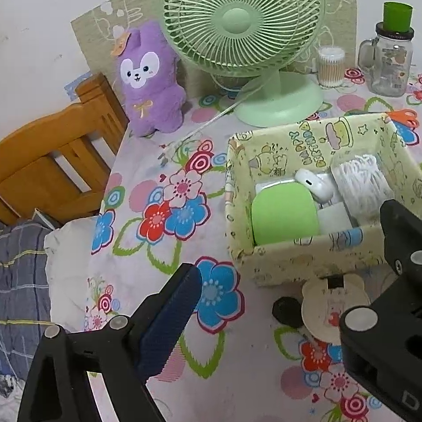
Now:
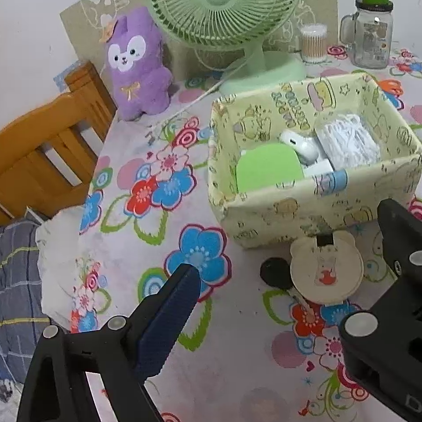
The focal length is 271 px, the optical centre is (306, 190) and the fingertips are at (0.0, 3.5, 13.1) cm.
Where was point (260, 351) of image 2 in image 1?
[270, 383]
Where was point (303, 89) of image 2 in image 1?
[321, 129]
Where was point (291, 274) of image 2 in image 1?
[302, 314]
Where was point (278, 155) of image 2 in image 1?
[294, 199]
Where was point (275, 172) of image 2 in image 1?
[291, 218]
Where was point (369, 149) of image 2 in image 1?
[383, 193]
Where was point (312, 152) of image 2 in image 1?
[327, 192]
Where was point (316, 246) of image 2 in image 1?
[327, 288]
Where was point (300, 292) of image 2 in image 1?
[309, 330]
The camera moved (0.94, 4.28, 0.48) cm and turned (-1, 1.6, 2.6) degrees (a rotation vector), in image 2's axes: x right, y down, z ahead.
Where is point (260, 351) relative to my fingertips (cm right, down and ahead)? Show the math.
Same point in image 1: (270, 383)
Lens distortion: too large to triangulate
Depth ≈ 22.5 cm
Right of the camera ≈ -4.4 cm
Down from the camera ≈ 15.6 cm
From the fingertips = (right, down, depth) - fingertips = (-4.4, 15.6, 22.5) - (0.0, 3.5, 13.1) = (-4.4, 12.1, 9.4) cm
Would the fingertips close on that exact spot? no
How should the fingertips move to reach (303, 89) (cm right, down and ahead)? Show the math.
Same point in image 1: (321, 129)
Lens distortion: too large to triangulate
Depth ≈ 31.4 cm
Right of the camera ≈ -0.3 cm
Down from the camera ≈ -12.3 cm
From the fingertips = (right, down, depth) - fingertips = (-0.3, -12.3, 31.4) - (0.0, 3.5, 13.1) = (-0.3, -15.8, 18.3) cm
Would the fingertips close on that exact spot? no
